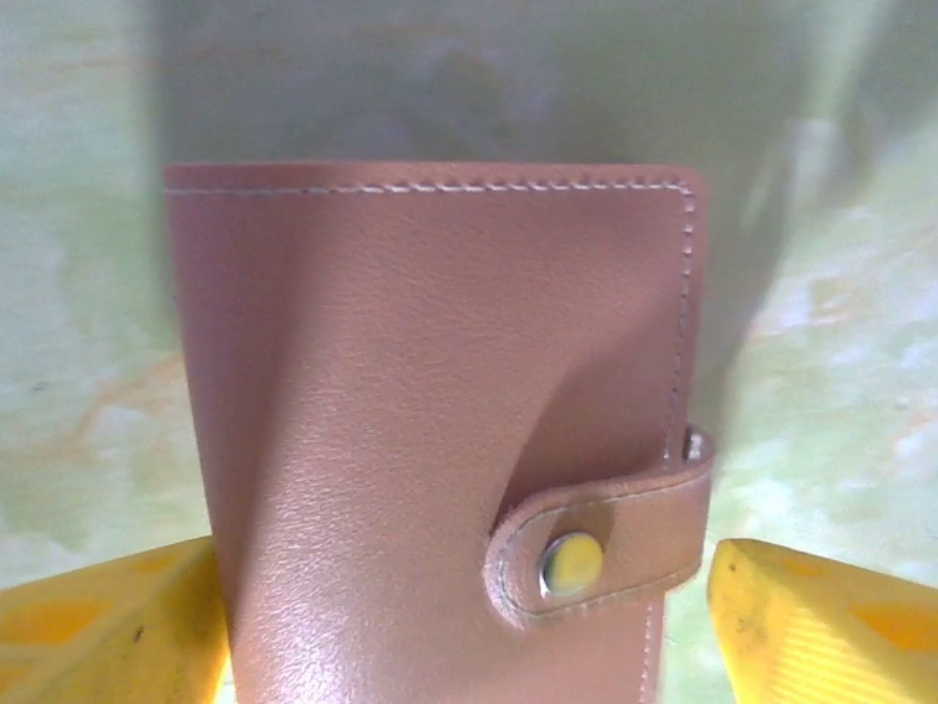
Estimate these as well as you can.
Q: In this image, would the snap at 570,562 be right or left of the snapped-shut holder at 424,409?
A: right
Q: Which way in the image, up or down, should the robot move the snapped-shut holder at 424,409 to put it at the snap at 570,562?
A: down
